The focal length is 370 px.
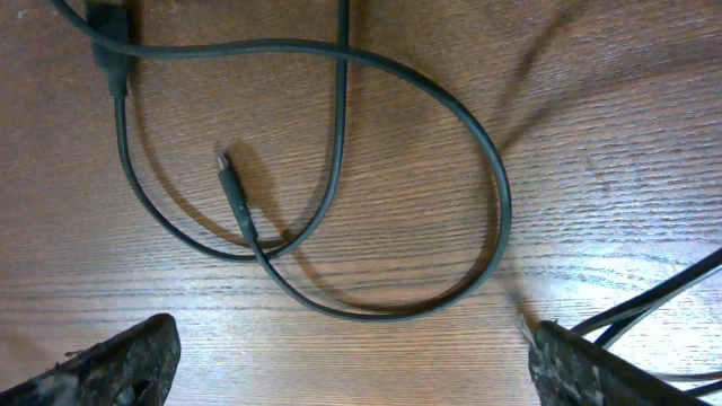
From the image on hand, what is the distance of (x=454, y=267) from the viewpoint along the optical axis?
164 mm

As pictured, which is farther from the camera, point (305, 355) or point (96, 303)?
point (96, 303)

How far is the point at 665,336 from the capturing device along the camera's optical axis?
0.15 meters

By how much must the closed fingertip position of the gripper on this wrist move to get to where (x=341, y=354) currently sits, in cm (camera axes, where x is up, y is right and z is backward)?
(-4.9, -0.9, -10.5)

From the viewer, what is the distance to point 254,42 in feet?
0.48

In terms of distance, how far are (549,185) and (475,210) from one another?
29 millimetres

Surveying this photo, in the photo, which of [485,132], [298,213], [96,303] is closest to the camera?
[485,132]

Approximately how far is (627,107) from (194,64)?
16.8cm

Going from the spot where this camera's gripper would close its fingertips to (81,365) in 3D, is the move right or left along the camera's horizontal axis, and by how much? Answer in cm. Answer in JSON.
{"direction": "left", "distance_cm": 4.9}

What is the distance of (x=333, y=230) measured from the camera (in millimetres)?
171

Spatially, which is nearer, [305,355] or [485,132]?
[485,132]

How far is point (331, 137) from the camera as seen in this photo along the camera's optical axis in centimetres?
15.4

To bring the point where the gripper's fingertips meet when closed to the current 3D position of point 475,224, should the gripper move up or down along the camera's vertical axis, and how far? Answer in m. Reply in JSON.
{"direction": "up", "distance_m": 0.025}

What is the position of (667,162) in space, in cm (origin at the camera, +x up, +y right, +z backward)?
(1.4, 11.0, -12.8)

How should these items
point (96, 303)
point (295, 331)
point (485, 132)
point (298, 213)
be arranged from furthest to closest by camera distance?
point (96, 303) → point (295, 331) → point (298, 213) → point (485, 132)

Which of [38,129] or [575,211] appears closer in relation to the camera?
[575,211]

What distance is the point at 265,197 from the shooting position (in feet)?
0.57

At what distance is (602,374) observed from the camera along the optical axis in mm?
68

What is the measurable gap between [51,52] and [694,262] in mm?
291

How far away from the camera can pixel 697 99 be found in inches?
4.71

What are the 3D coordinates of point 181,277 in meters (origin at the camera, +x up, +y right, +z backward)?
(-0.043, -0.100, -0.207)

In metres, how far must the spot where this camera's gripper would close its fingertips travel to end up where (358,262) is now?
0.08

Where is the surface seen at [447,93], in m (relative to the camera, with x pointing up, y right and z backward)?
(0.041, 0.033, -0.136)

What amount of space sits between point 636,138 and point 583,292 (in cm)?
6.6

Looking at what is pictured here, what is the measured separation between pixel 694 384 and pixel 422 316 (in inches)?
4.66

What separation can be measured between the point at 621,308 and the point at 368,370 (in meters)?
0.12

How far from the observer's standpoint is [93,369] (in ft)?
0.21
